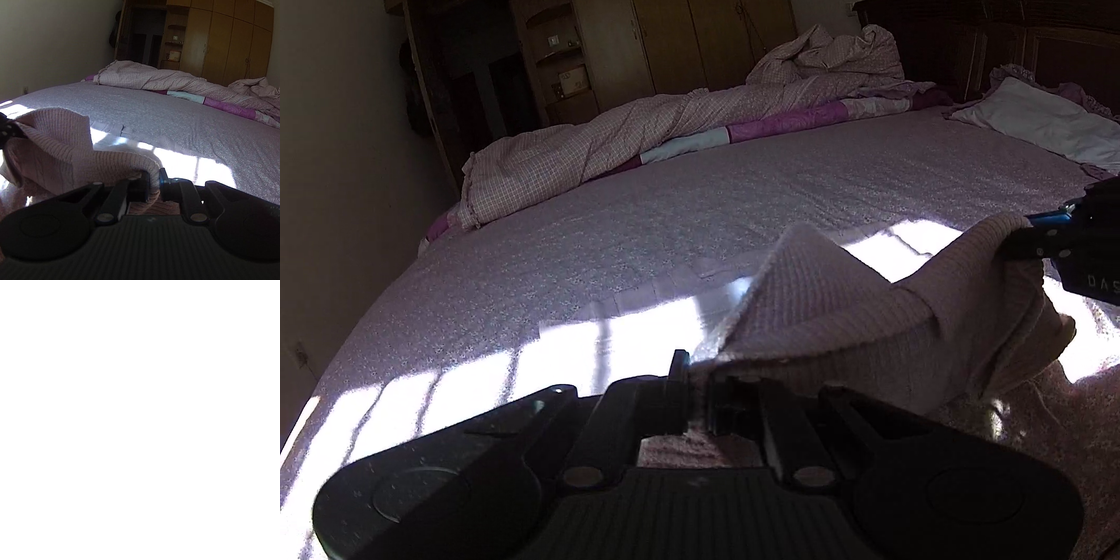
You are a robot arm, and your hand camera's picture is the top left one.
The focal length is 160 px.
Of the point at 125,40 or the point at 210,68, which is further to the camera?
the point at 125,40

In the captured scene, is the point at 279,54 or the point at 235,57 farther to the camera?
the point at 235,57

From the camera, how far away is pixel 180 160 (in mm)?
414

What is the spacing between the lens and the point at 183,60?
8.367ft

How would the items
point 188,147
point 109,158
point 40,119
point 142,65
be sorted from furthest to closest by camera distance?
point 142,65
point 188,147
point 40,119
point 109,158

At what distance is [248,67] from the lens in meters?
2.154

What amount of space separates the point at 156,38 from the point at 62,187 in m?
4.158

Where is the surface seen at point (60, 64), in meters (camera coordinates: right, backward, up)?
(-1.160, -1.910, 1.060)

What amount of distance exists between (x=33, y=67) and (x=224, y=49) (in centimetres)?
296.5

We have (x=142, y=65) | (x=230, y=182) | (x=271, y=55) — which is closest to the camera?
(x=230, y=182)

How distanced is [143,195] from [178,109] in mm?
789

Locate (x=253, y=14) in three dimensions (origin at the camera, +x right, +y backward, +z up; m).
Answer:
(2.007, -1.628, 2.268)

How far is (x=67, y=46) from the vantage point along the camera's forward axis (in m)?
1.870

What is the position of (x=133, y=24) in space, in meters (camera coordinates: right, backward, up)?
(-0.201, -3.042, 2.693)

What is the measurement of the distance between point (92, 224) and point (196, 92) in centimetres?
122.7

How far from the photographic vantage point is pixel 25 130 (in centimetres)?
15.7

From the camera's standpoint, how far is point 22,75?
1400 millimetres

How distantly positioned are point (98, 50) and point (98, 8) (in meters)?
0.814

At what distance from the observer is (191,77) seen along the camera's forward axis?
3.852 ft

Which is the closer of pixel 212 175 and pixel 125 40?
pixel 212 175

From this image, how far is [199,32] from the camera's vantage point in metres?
2.195

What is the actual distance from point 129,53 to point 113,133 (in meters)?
3.503

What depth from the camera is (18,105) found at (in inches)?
23.85
